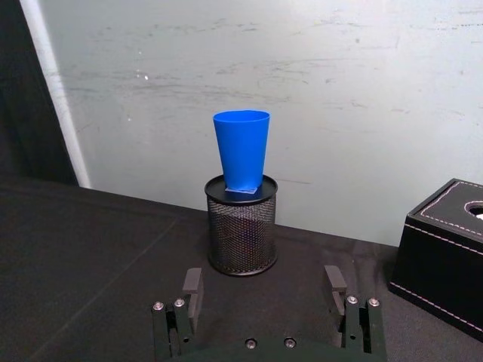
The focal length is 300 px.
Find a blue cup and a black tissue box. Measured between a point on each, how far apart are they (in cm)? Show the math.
Blue cup: pixel (242, 130), depth ≈ 30.2 cm
Black tissue box: pixel (438, 271), depth ≈ 27.0 cm
Gap across the image ≈ 22.5 cm
Depth gap = 30.2 − 27.0 = 3.2 cm
Straight-line distance = √(gap across the image² + depth gap²) = √(22.5² + 3.2²) = 22.7 cm
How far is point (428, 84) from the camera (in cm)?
51.4
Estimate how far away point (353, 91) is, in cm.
56.9
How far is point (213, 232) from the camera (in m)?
0.34
